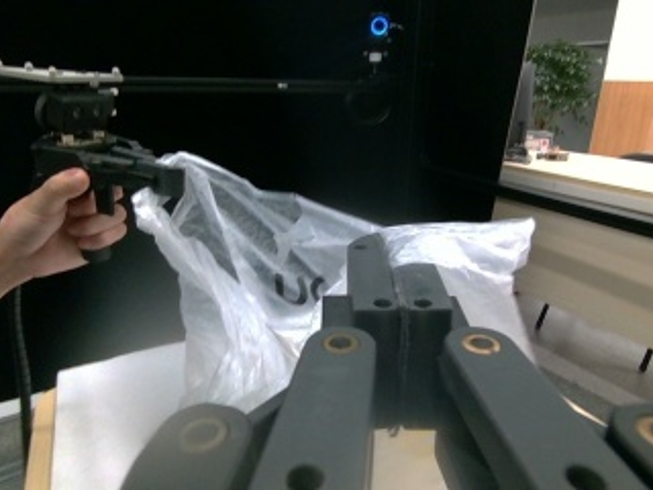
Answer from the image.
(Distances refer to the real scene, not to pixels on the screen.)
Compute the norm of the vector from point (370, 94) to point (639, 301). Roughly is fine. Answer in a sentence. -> Measured in 3D, the distance from point (370, 94) to point (639, 301) is 1.2 m.
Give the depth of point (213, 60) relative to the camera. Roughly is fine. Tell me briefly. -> The camera is separated from point (213, 60) by 1.4 m.
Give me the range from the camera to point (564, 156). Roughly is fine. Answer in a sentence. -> Seen from the camera, point (564, 156) lies at a depth of 1.9 m.
